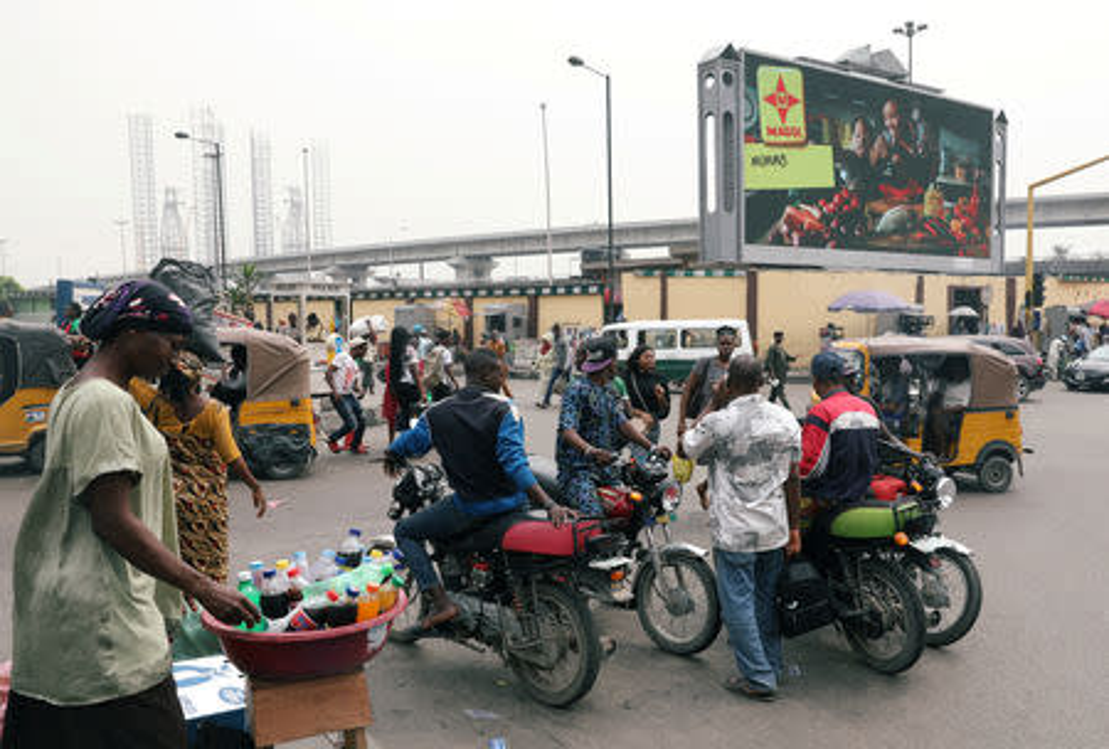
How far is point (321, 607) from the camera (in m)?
3.084
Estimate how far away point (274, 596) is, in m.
3.160
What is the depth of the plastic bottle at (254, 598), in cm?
335.5
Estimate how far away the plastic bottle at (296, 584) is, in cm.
330.1
